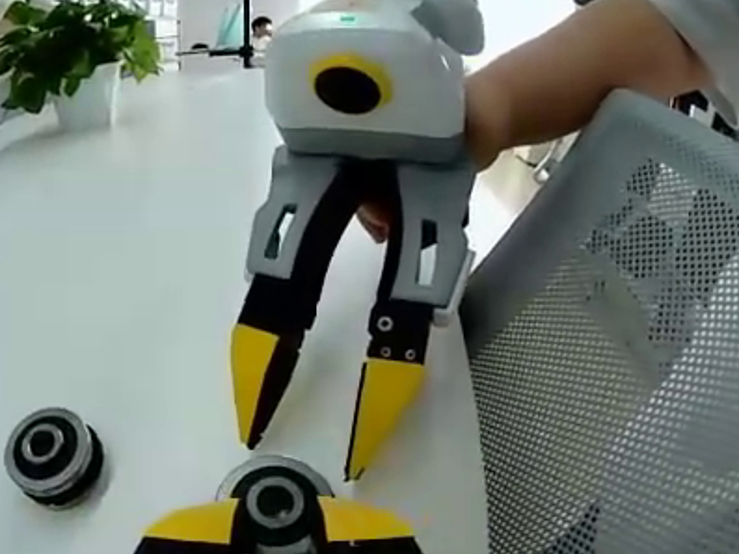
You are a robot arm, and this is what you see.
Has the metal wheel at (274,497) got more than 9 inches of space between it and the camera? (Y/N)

N

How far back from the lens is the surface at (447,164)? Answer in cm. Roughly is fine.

16 centimeters

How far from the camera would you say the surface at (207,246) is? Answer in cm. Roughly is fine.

27 centimeters

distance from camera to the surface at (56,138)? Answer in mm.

535 millimeters

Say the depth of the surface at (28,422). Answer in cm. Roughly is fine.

11 centimeters

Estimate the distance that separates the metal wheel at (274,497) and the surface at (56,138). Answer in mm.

767 millimeters

